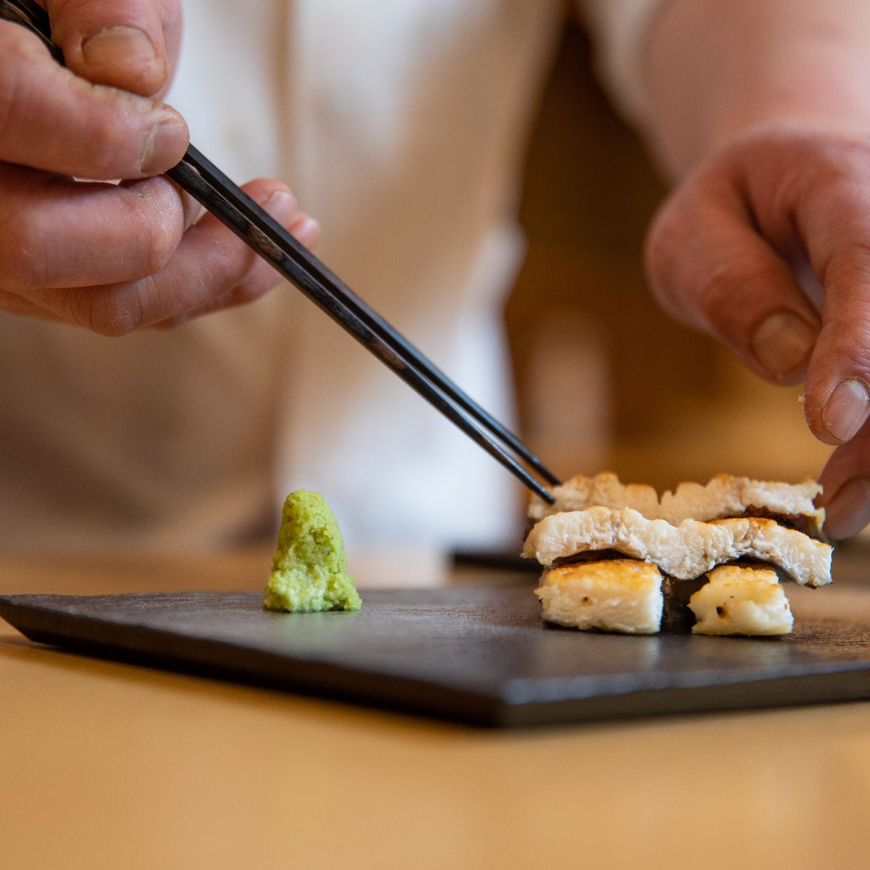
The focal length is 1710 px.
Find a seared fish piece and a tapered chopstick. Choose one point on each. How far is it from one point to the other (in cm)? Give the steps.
Seared fish piece: at (680, 544), depth ≈ 37.0 cm
Tapered chopstick: at (337, 302), depth ≈ 38.7 cm
Gap in the image plane ≈ 9.2 cm
Depth gap = 38.7 − 37.0 = 1.7 cm
Distance = √(gap in the image plane² + depth gap²) = √(9.2² + 1.7²) = 9.4 cm
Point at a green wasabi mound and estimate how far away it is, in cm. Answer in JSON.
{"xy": [310, 560], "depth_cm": 37.2}
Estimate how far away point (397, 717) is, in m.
0.298
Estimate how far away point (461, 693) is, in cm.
28.5
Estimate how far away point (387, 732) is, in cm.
29.0
